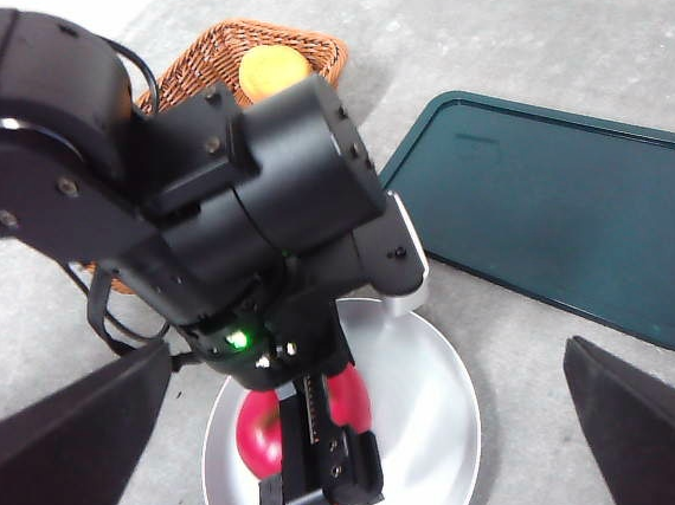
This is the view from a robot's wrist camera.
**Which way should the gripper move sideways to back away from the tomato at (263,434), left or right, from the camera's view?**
right

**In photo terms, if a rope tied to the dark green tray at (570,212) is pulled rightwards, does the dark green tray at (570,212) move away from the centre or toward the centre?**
away from the centre

